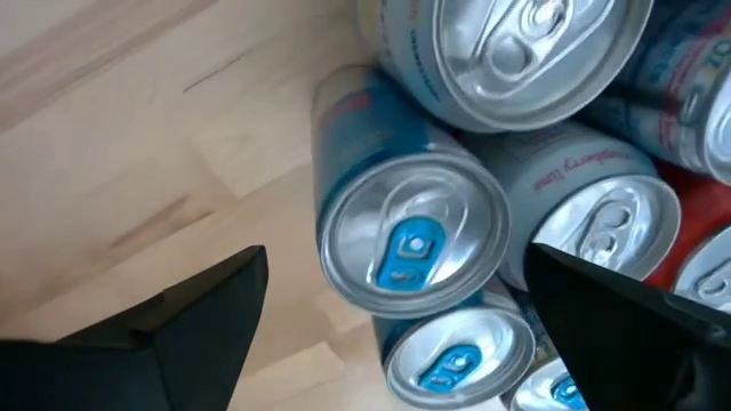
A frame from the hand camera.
Question: If this image were shown on a transparent display and viewed from its back, is the red can at x=683, y=275 to the left or right of the blue-tab can at x=455, y=353?
Answer: left

Question: Which way, right or left in the image, would the red can at x=683, y=275 be shoved if the blue-tab can at x=455, y=353 were pushed straight into it?
Answer: right

